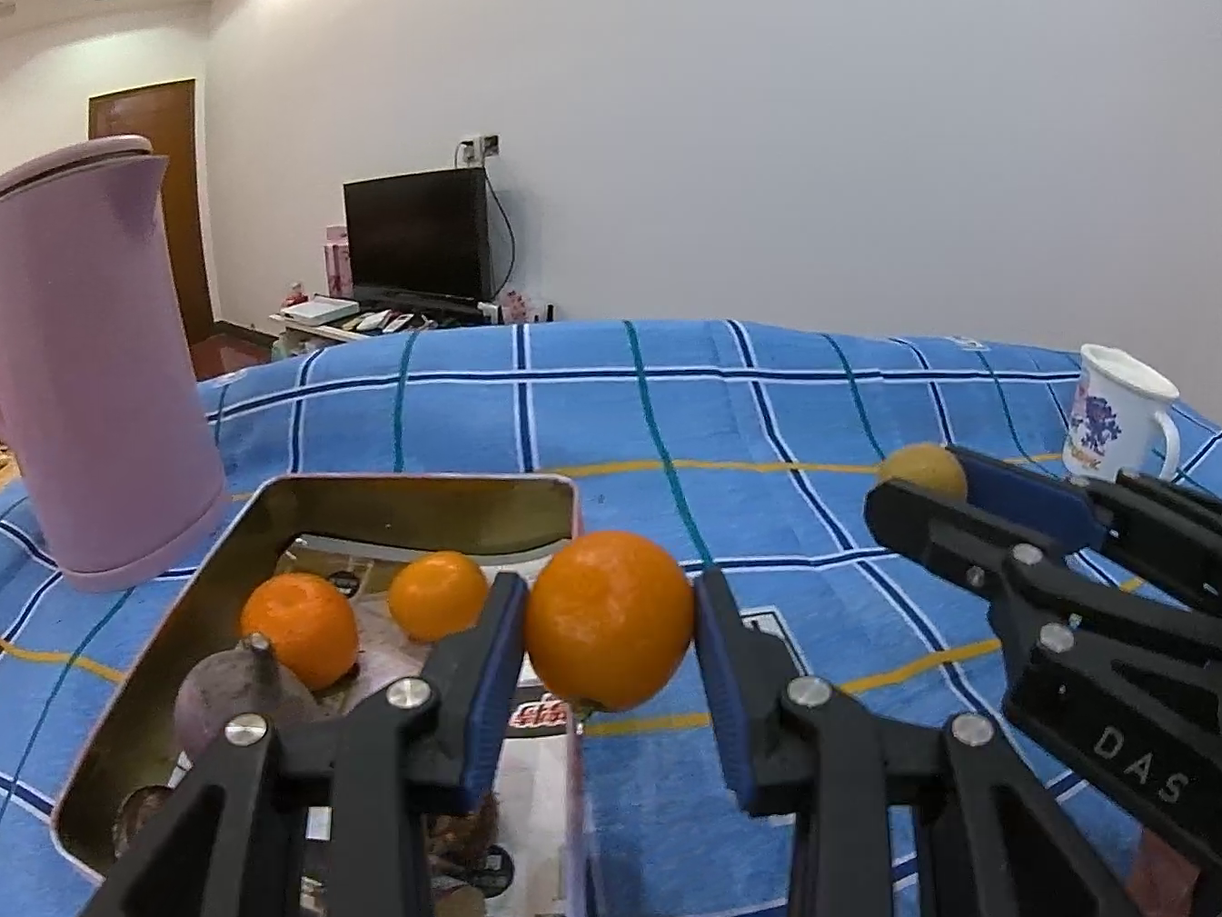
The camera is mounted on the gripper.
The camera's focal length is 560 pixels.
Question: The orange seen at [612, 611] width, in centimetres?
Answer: 3.4

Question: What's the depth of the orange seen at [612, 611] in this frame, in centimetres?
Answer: 10.3

